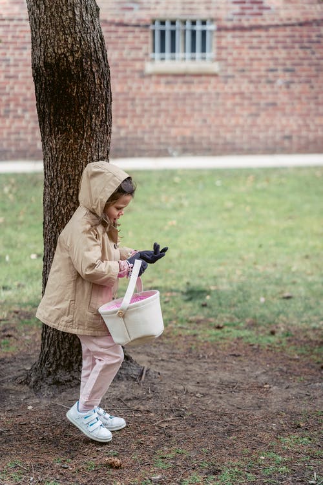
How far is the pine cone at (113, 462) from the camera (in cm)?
564.7
